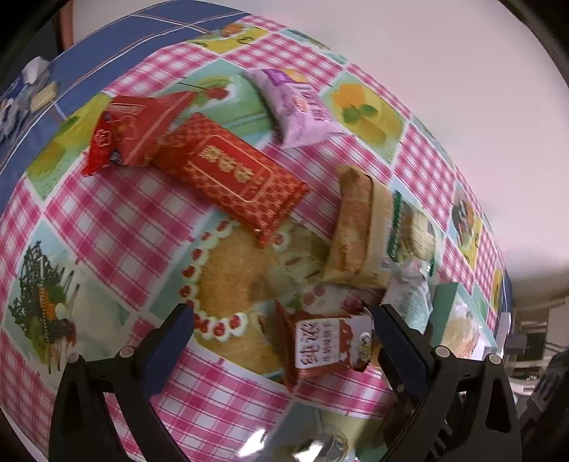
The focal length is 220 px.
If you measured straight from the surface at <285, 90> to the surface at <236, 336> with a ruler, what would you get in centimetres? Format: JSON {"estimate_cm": 19.3}
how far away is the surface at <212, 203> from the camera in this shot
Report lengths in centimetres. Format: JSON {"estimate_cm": 14.4}
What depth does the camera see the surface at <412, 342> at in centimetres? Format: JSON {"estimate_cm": 7.2}
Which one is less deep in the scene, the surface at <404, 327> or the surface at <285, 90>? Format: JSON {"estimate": "surface at <404, 327>"}
